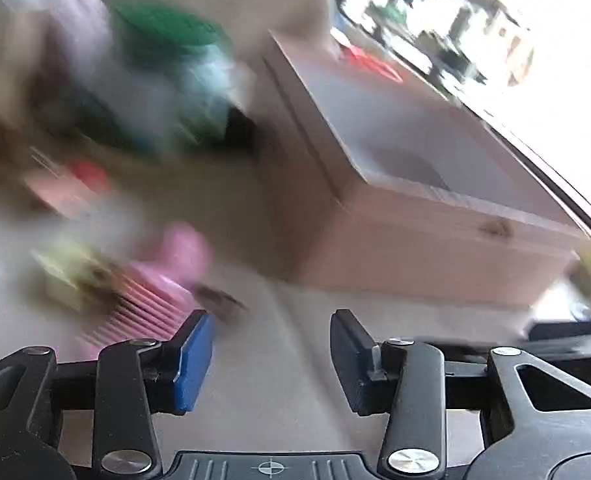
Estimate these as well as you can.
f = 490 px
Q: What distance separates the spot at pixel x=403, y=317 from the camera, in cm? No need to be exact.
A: 26 cm
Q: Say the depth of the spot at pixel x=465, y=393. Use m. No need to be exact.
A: 0.09 m
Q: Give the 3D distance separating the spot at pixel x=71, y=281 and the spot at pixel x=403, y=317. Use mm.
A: 169 mm
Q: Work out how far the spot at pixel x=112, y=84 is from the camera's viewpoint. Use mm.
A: 226 mm
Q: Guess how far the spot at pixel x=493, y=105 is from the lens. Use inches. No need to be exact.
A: 88 in
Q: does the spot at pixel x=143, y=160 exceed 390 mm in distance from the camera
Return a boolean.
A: false
